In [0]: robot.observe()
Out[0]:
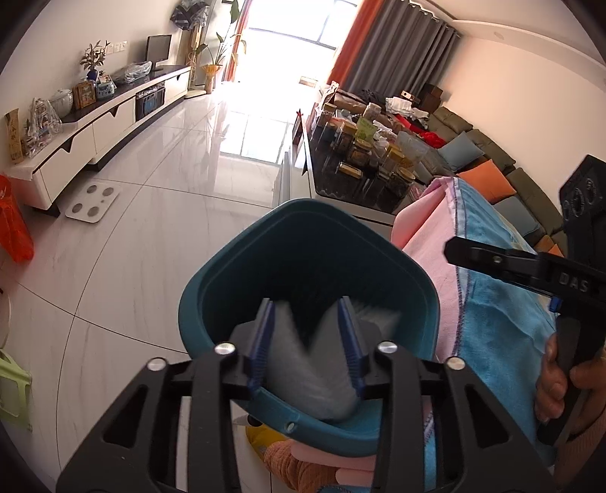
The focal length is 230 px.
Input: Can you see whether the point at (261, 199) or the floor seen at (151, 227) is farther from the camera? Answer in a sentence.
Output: Checking the point at (261, 199) against the floor seen at (151, 227), the farther from the camera turns out to be the point at (261, 199).
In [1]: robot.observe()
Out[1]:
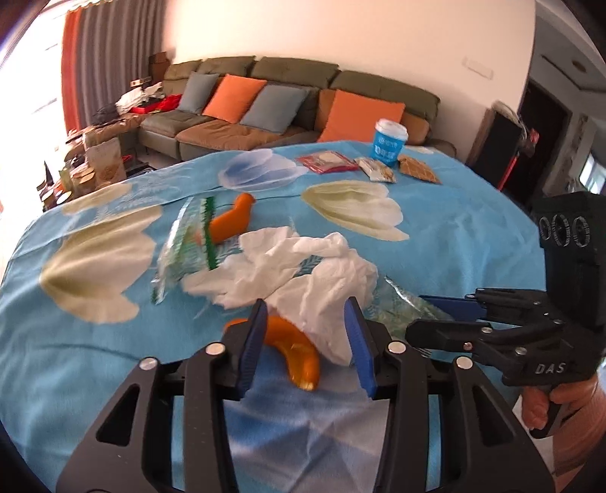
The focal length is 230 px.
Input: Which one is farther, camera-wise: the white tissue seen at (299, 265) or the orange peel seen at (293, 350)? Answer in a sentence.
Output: Measured from the camera, the farther of the white tissue seen at (299, 265) and the orange peel seen at (293, 350) is the white tissue.
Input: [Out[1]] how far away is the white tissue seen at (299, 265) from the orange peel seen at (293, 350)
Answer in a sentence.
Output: Going straight from the orange peel seen at (293, 350) to the white tissue seen at (299, 265) covers 6.0 centimeters.
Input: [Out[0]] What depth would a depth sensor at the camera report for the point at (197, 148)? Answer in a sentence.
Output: Looking through the camera, the point at (197, 148) is about 139.9 centimeters away.
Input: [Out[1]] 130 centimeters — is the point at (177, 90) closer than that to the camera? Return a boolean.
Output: false
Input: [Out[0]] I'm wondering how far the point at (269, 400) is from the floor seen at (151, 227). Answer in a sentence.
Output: The distance separating the floor seen at (151, 227) and the point at (269, 400) is roughly 105.1 centimeters.
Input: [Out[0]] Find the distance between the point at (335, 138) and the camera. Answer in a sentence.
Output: The distance between the lens and the point at (335, 138) is 104.9 centimeters.
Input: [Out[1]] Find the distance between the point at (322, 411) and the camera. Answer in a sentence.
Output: The distance between the lens and the point at (322, 411) is 10.1 centimeters.
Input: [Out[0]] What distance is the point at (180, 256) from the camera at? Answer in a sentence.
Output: The z-distance from the camera to the point at (180, 256) is 85.2 centimeters.
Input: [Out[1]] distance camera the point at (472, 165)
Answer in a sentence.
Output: The point at (472, 165) is at a depth of 114.3 centimeters.
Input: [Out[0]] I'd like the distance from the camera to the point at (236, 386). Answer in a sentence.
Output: The camera is separated from the point at (236, 386) by 6.1 centimeters.
